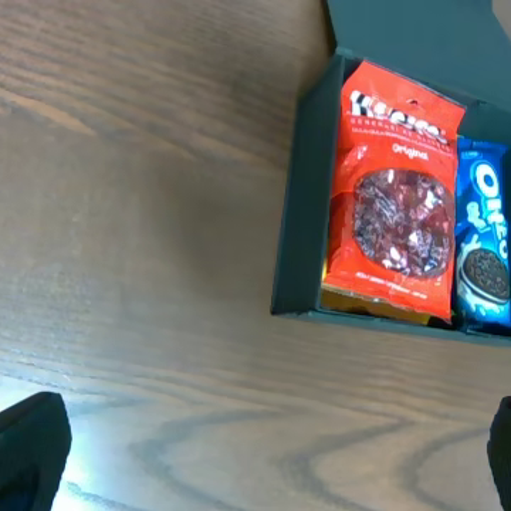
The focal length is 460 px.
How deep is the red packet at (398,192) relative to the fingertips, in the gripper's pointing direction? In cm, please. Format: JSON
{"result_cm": 22.8}
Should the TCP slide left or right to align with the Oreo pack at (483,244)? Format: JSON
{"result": "right"}
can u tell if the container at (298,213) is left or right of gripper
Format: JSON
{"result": "right"}
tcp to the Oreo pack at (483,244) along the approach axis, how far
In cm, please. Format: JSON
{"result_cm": 27.0}
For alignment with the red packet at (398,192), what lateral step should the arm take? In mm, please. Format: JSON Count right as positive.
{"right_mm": 83}
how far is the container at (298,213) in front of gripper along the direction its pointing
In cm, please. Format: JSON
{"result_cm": 25.3}
